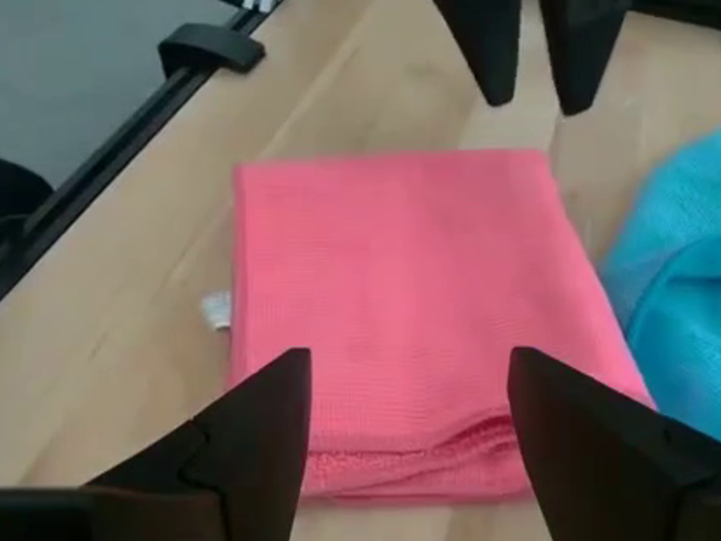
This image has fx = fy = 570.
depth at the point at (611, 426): 2.8 in
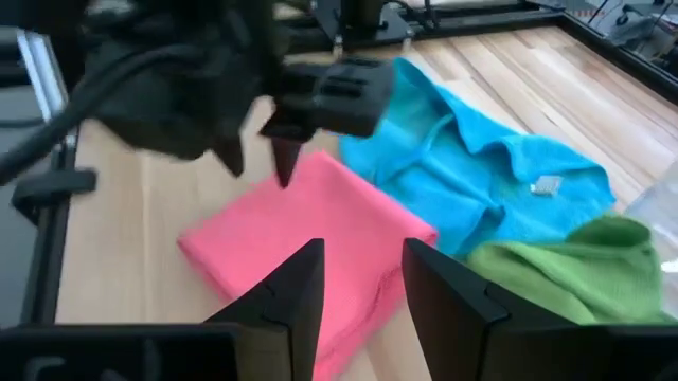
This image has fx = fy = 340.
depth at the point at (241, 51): 6.6 in
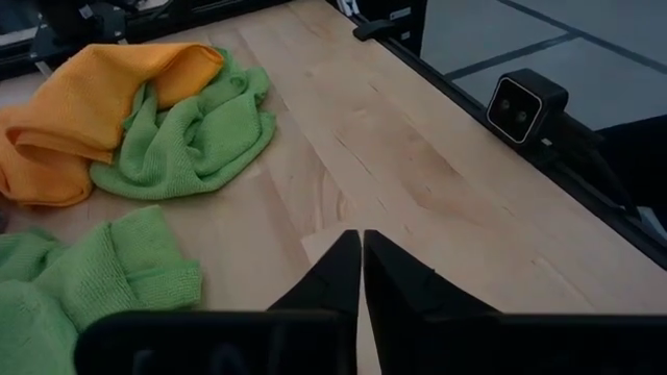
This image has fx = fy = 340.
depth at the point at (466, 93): 13.5 in
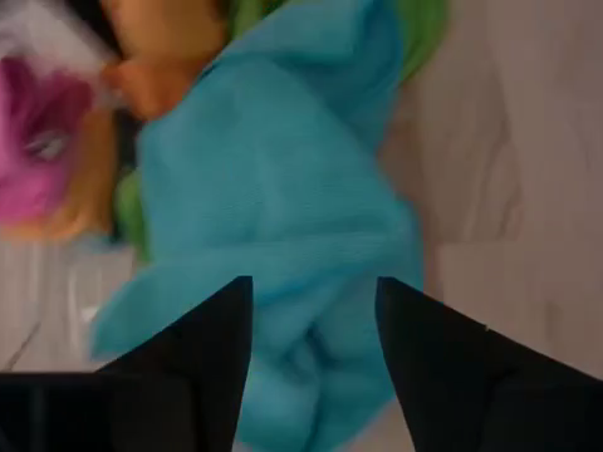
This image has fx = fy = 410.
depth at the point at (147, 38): 9.6 in
